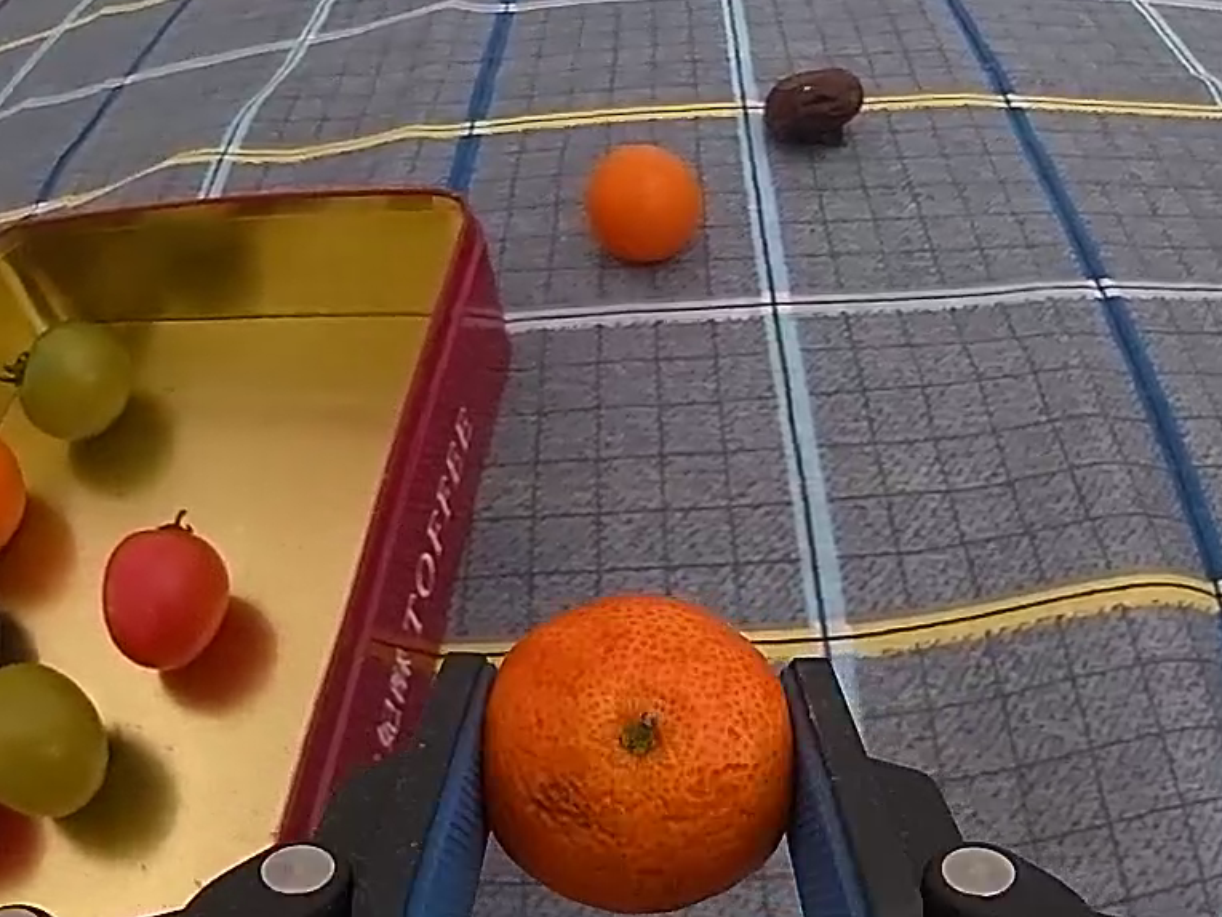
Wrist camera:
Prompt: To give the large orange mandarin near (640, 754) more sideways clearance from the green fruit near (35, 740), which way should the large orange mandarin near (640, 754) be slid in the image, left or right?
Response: Right.

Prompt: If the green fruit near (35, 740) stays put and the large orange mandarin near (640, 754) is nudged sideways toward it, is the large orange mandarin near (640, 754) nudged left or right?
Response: Left.

